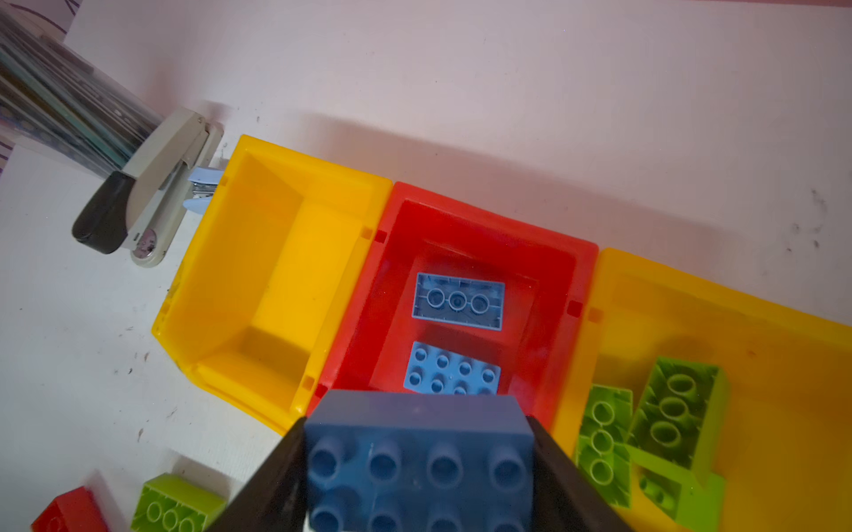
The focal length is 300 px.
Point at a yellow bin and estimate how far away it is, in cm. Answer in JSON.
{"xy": [246, 324], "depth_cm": 26.3}
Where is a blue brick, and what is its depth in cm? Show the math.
Position in the image: (442, 372)
Edge pixels: (409, 364), (498, 387)
Apparent size = sqrt((498 - 409)^2 + (387 - 364)^2) = 92 px
Actual size: about 6.2 cm
Depth = focal length * actual size / apparent size = 300 * 6.2 / 92 = 20.2 cm
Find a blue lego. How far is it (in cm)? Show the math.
Position in the image: (418, 462)
Edge pixels: (308, 460), (532, 460)
Apparent size = 532 - 308 = 224 px
Actual size: about 5.6 cm
Depth = focal length * actual size / apparent size = 300 * 5.6 / 224 = 7.5 cm
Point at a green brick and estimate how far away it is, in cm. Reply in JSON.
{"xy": [175, 506], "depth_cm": 23.4}
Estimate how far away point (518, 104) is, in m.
0.265
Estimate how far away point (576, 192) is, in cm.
24.1
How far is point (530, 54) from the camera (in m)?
0.272
